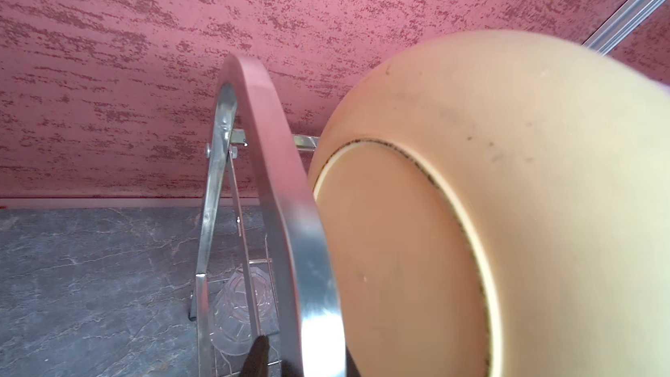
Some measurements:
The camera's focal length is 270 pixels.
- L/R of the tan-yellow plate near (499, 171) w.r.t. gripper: Right
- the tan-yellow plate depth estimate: 7.2 centimetres
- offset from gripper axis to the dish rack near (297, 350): 0.0 centimetres to the right / 3.2 centimetres up
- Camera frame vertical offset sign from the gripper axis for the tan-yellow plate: Up
